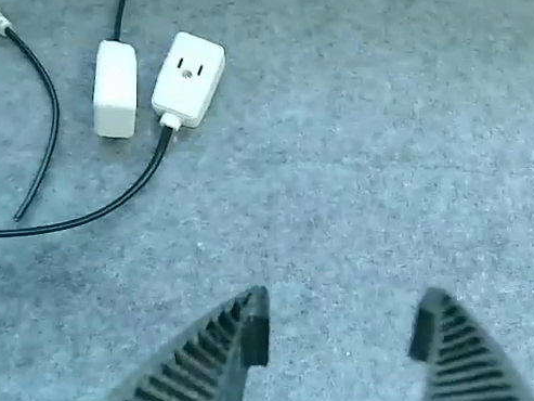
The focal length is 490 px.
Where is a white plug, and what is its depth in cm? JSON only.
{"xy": [192, 69], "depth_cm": 27.8}
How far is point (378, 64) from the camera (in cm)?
32.8
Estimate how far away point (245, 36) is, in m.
0.32
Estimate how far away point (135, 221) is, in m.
0.27
